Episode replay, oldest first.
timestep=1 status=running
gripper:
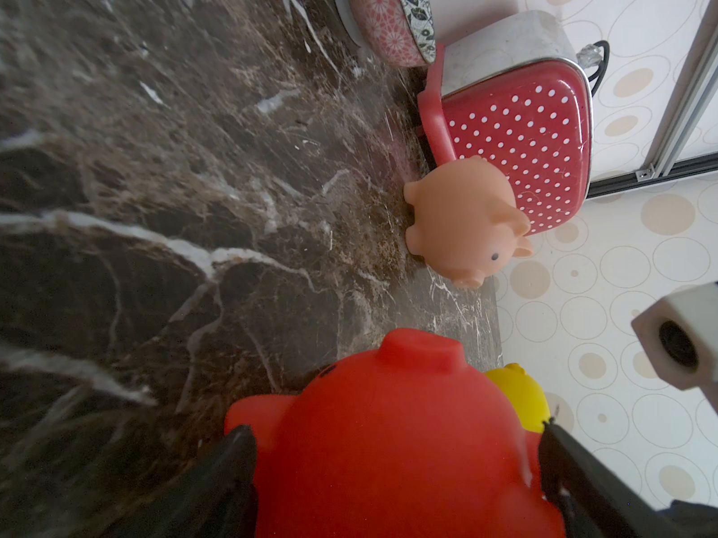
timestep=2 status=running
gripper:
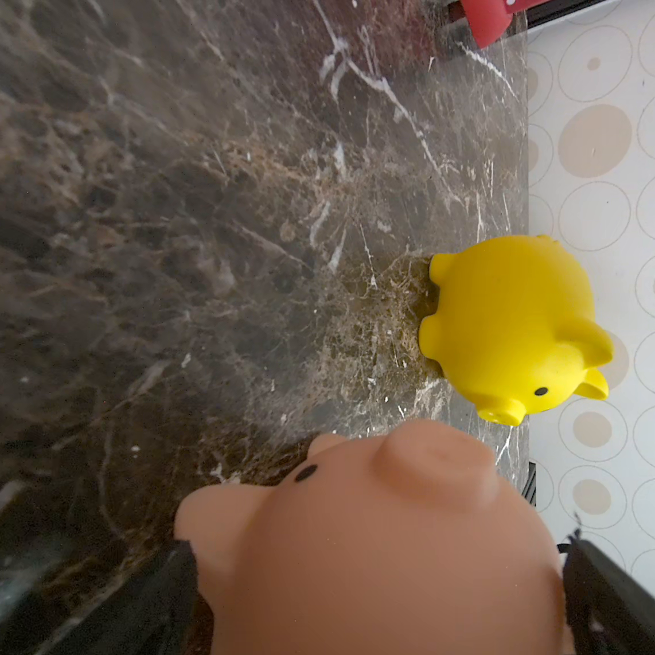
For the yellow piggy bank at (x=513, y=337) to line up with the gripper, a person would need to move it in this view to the left.
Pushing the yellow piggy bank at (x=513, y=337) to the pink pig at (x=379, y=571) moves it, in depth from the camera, closer
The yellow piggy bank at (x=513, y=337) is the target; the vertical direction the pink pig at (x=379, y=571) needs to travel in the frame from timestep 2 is up.
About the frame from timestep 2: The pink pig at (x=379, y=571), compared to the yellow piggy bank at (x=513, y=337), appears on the left side in the image.
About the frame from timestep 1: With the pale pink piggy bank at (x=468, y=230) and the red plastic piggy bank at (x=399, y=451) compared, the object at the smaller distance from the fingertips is the red plastic piggy bank.
